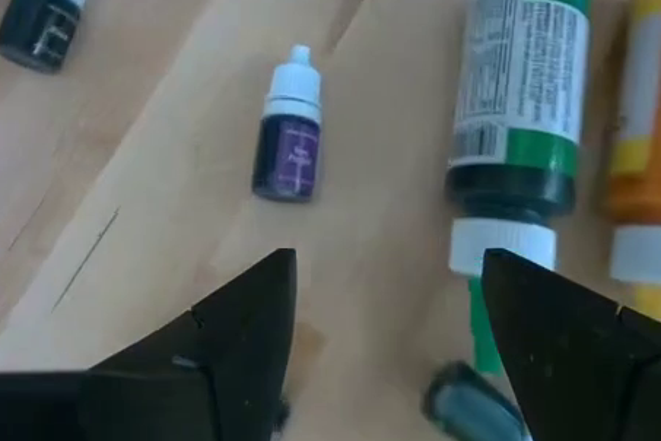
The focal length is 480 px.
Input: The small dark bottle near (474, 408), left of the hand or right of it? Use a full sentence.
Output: The small dark bottle near (474, 408) lies to the gripper's right.
